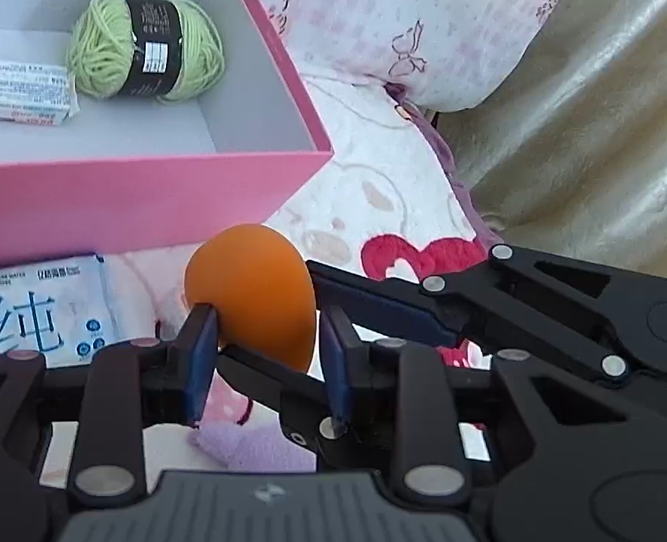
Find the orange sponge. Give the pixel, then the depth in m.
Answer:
[250,299], 0.151 m

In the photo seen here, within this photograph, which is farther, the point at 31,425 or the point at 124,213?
the point at 124,213

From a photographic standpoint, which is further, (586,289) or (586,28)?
(586,28)

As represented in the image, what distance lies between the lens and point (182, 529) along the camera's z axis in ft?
0.18

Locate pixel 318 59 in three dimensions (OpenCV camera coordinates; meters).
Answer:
(-0.014, -0.222, 0.566)

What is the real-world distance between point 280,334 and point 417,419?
0.256ft

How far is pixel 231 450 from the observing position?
322 millimetres

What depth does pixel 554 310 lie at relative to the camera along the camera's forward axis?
16.9 cm

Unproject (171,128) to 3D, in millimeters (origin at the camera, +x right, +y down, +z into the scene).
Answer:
(-130, -114, 430)

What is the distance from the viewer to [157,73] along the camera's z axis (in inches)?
15.01

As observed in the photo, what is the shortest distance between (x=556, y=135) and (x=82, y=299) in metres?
0.82

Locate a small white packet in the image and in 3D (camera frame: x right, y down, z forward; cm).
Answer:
[15,94], at (-21.6, -11.6, 32.5)

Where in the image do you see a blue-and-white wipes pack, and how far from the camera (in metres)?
[13,322], 0.278 metres

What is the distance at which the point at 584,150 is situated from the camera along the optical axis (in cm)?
86.3

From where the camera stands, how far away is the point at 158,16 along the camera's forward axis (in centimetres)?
36.8

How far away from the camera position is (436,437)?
0.247 feet

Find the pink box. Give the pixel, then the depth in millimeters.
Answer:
[81,205], 275 millimeters

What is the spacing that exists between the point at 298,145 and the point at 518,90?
2.063 ft

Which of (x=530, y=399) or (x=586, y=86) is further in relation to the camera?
(x=586, y=86)

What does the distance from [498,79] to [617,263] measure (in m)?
0.33

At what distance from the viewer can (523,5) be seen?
2.092 feet
